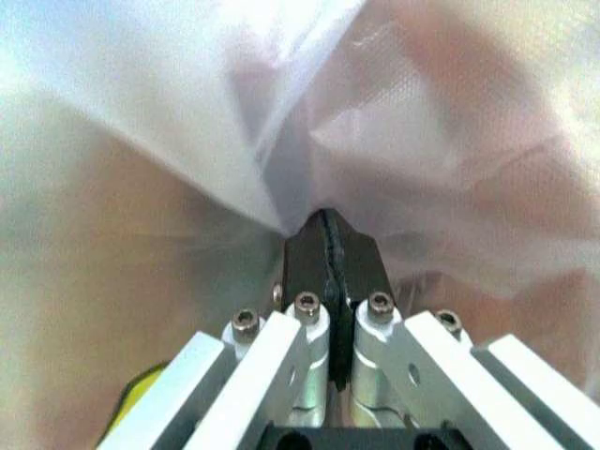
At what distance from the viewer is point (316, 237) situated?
122mm
